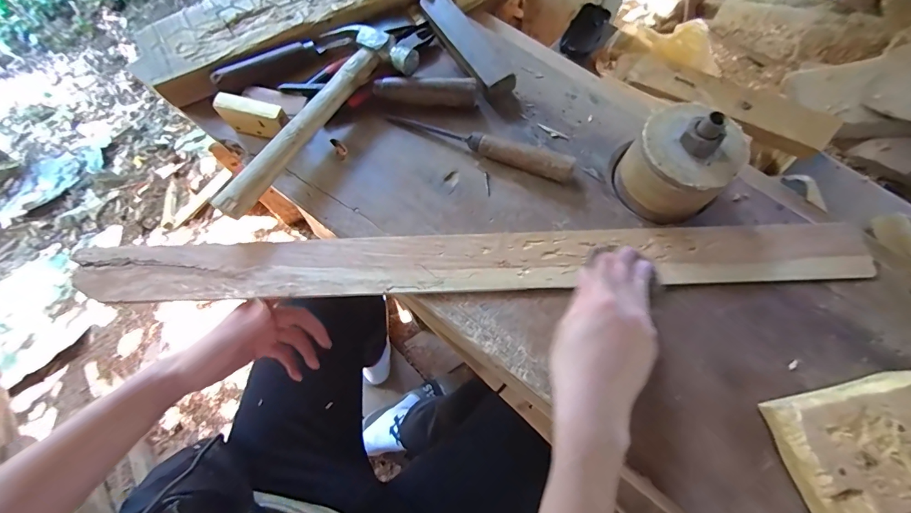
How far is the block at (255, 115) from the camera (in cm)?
45.3
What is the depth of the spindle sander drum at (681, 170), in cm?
40.1
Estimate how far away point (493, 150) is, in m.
0.434
